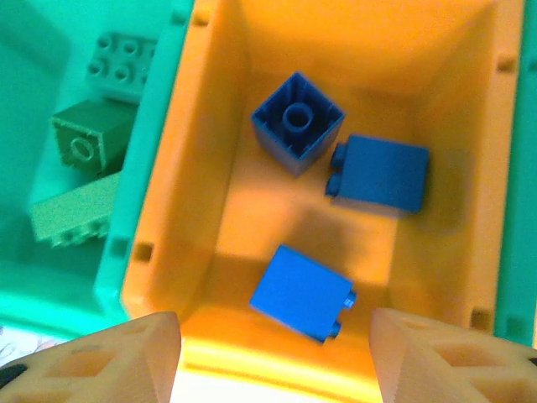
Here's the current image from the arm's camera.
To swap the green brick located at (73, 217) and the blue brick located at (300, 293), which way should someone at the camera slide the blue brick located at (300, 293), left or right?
left

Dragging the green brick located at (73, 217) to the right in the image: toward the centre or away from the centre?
toward the centre

